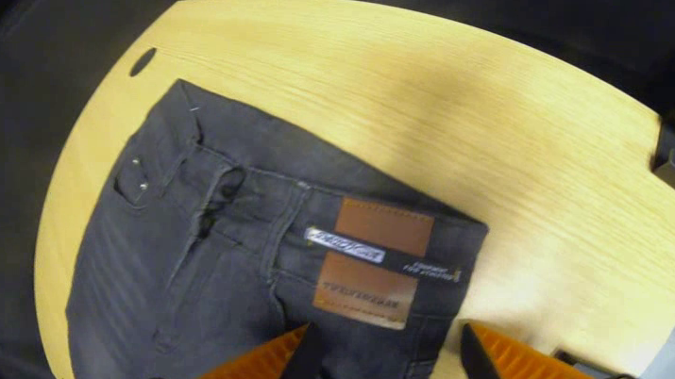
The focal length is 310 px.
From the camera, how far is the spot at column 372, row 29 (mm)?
Somewhere near 210 millimetres.
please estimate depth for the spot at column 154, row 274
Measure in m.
Looks like 0.189 metres.
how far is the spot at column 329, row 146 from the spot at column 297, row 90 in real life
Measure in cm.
Somewhere around 6.4 centimetres.
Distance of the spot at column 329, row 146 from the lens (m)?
About 0.181 metres.
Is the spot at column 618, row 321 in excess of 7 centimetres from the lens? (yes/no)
yes
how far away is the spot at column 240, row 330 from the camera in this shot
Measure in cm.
Around 14.7 centimetres.
